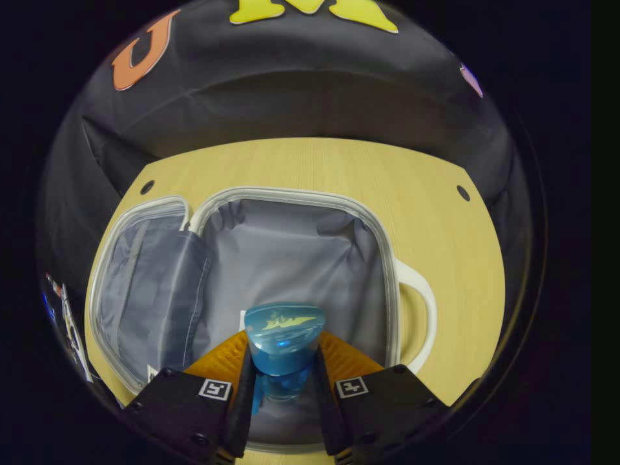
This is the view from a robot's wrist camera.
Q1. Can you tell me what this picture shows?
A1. A fisheye view shows a gripper with a shiny blue-teal object above an open, grey-lined zippered case on a light wood-look surface, with dark fabric and colourful letters behind it.

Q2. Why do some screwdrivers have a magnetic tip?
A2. A magnetic tip holds steel screws in place so they are less likely to fall off while you line them up.

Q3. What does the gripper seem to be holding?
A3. It seems to be holding a shiny blue-teal object that looks like a bottle or container with a rounded top.

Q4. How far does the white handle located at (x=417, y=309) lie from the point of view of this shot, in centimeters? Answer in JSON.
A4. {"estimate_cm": 24.5}

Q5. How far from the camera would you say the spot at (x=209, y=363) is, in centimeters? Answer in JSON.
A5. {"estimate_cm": 7.8}

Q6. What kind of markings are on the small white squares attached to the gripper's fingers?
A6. They have black-and-white blocky patterns that look like printed fiducial markers.

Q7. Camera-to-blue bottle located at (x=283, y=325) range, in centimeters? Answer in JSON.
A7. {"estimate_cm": 9.7}

